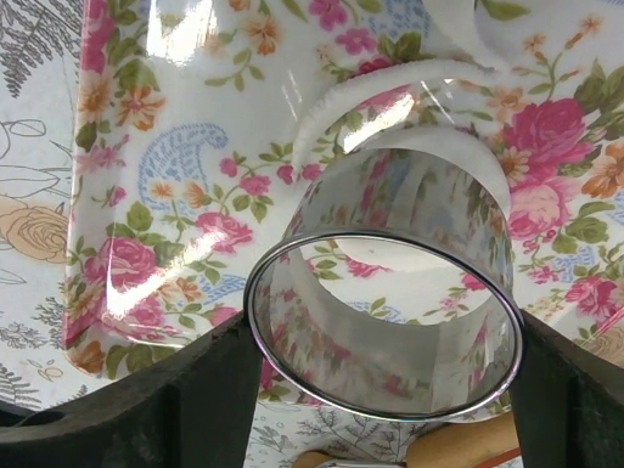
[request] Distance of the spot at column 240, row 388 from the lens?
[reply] 12.8 cm
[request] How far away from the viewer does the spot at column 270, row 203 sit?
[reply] 18.0 cm
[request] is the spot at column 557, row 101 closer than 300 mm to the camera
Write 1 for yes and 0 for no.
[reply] 1
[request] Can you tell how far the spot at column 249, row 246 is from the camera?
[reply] 19.4 cm
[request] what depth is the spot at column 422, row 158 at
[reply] 13.0 cm
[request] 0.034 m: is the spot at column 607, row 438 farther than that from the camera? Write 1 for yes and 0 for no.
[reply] 1
